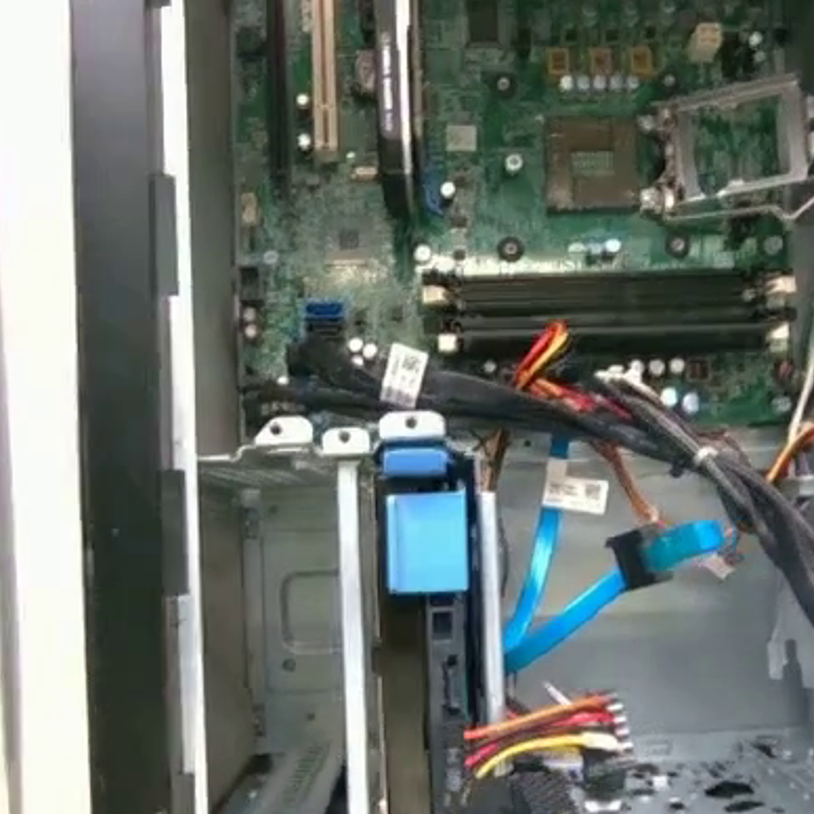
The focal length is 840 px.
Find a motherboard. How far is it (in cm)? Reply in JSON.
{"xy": [475, 162], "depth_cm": 37.1}
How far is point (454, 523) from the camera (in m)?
0.224
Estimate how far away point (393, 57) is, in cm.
29.8
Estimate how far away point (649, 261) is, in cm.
37.1
